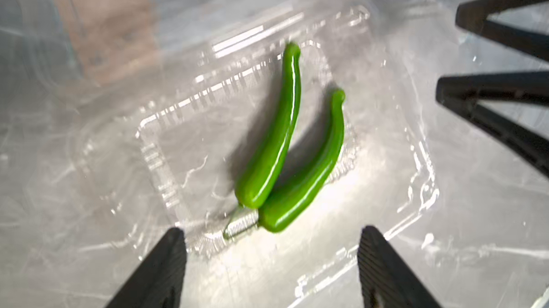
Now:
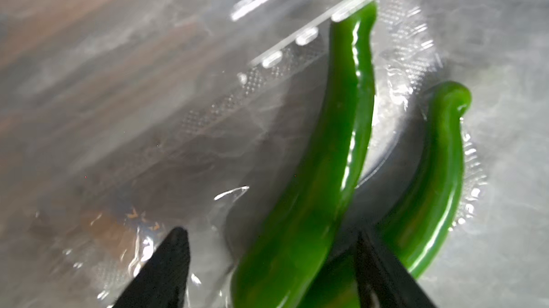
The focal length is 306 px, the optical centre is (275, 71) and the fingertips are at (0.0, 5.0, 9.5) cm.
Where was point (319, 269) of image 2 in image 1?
[281, 178]
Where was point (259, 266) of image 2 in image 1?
[250, 169]
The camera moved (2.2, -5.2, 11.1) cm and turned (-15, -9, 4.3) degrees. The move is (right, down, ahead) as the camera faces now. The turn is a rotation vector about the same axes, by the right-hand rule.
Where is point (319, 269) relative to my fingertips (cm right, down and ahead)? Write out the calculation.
Match in image 1: (281, 178)
Lens distortion: small
Without the rotation = (281, 178) rotated by (15, 9, -4.3) degrees = (333, 92)
Parallax in y = 92 − 269 = -177 px
Pixels from centre = 92 − 71 = 21 px
Depth = (focal length × move down − pixels from centre × move ahead) ÷ parallax = (306 × (-5.2) − 21 × 11.1) ÷ (-177) = (-1591.2 − 233.1) ÷ (-177) = -1824.3 ÷ (-177) = 10.3 cm
Right of the camera ≈ 1.5 cm
Down from the camera ≈ 6.3 cm
From the fingertips = (right, down, depth) − fingertips = (1.5, 6.3, 10.3) − (0.0, 5.0, 9.5) = (1.5, 1.3, 0.8) cm
Would the fingertips close on that exact spot? maybe
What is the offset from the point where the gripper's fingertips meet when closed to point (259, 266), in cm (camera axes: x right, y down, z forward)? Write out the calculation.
Match in image 1: (250, 169)
Lens distortion: small
Without the rotation = (250, 169) rotated by (15, 9, -4.3) degrees = (303, 85)
Parallax in y = 85 − 266 = -181 px
Pixels from centre = 85 − 71 = 14 px
Depth = (focal length × move down − pixels from centre × move ahead) ÷ parallax = (306 × (-5.2) − 14 × 11.1) ÷ (-181) = (-1591.2 − 155.4) ÷ (-181) = -1746.6 ÷ (-181) = 9.6 cm
Right of the camera ≈ -0.5 cm
Down from the camera ≈ 5.8 cm
From the fingertips = (right, down, depth) − fingertips = (-0.5, 5.8, 9.6) − (0.0, 5.0, 9.5) = (-0.5, 0.8, 0.1) cm
Would the fingertips close on that exact spot? yes
